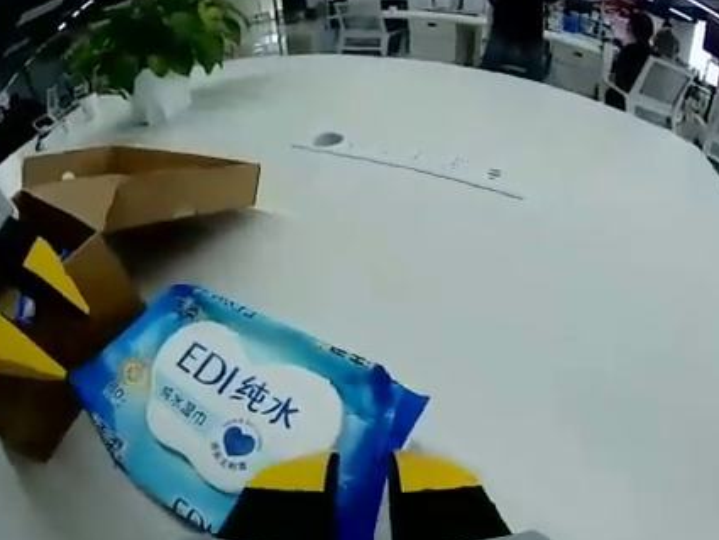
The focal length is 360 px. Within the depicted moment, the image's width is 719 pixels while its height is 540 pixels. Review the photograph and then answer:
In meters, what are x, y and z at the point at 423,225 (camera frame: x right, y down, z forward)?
(0.055, -0.038, 0.304)

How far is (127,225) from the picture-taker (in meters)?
0.20

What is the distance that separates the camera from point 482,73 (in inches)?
28.71

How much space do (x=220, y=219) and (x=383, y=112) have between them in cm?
31.5

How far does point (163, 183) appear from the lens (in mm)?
208

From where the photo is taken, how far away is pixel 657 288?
0.24 meters

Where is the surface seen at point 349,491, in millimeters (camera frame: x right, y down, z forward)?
(-4, 89, 123)

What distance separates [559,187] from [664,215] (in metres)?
0.15

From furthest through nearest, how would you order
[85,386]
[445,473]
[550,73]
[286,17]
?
[286,17] > [550,73] > [85,386] > [445,473]

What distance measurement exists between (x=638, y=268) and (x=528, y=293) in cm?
13.6

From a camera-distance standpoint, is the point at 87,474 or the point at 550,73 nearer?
the point at 87,474

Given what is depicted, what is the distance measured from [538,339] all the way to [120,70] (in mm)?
707

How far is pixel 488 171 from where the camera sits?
0.37 metres

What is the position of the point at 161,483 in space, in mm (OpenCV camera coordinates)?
(-93, 97, 125)

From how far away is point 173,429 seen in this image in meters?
0.14

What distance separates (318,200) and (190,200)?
0.13 metres

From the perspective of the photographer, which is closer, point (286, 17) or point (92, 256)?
point (92, 256)

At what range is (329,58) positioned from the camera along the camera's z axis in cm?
88.3

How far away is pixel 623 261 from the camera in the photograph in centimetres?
26.4

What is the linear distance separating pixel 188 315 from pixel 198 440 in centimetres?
8.4

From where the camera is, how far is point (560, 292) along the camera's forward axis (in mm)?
243

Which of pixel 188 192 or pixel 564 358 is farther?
pixel 188 192

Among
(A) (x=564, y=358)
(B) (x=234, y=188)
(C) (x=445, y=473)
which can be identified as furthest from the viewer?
(B) (x=234, y=188)
